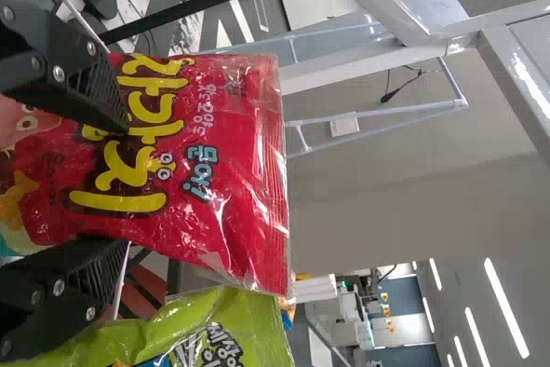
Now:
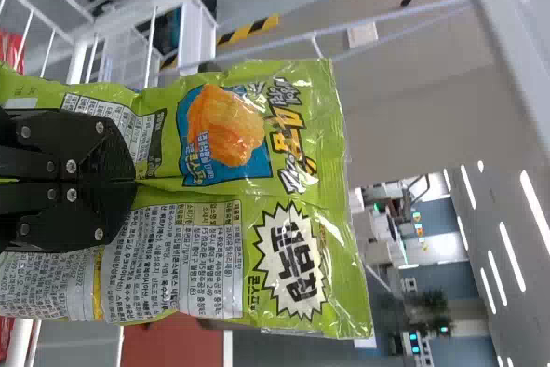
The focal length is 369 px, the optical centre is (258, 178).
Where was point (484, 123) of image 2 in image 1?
[459, 220]
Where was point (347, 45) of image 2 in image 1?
[330, 134]
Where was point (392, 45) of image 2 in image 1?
[372, 139]
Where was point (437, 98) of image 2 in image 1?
[416, 193]
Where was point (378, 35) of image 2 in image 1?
[359, 128]
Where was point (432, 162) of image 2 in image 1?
[408, 253]
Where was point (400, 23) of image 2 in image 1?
[381, 119]
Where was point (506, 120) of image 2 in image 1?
[480, 218]
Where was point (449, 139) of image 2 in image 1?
[426, 232]
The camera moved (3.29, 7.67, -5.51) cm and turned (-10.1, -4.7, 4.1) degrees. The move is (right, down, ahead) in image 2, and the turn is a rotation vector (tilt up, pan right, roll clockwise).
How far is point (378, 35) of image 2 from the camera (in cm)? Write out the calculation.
In image 1: (359, 128)
Lens distortion: small
Without the rotation = (359, 128) rotated by (10.1, 4.7, -4.1) degrees = (391, 48)
Disparity in x = 391 - 378 = 13 px
Pixels from centre = 391 - 258 = 133 px
Depth = (focal length * move right - pixels from centre * move ahead) / disparity = (369 * 3.29 - 133 * (-5.51)) / 13 = (1214.01 - (-732.83)) / 13 = 1946.84 / 13 = 149.8 cm
